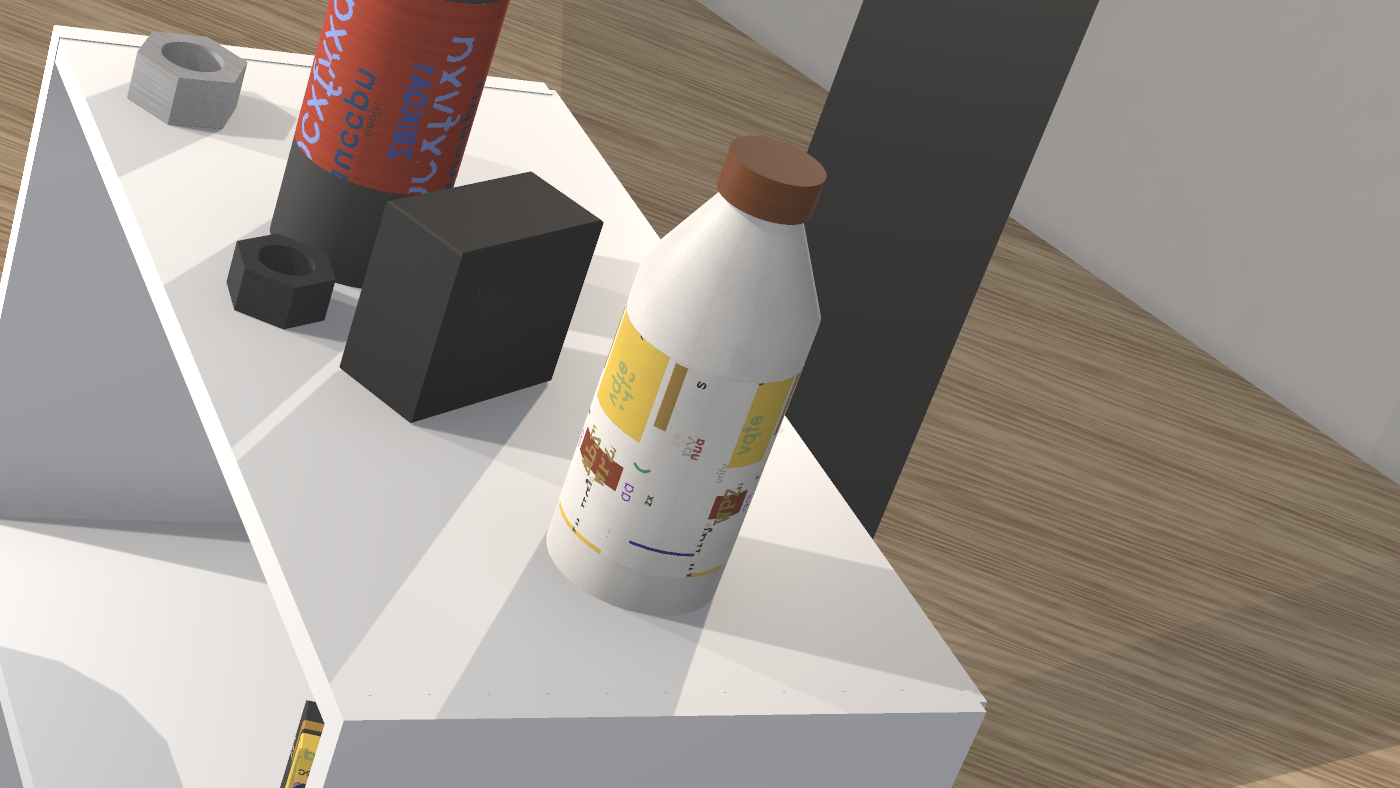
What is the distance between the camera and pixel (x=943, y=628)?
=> Around 3.167 metres
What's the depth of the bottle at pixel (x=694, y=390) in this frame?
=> Around 0.761 metres
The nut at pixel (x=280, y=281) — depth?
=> Around 0.872 metres
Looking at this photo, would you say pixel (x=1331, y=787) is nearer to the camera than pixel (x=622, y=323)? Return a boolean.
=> False
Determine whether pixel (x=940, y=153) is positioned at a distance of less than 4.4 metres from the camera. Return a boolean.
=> True
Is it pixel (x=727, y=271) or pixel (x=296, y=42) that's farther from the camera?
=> Pixel (x=296, y=42)
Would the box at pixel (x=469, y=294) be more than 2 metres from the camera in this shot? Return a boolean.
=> False
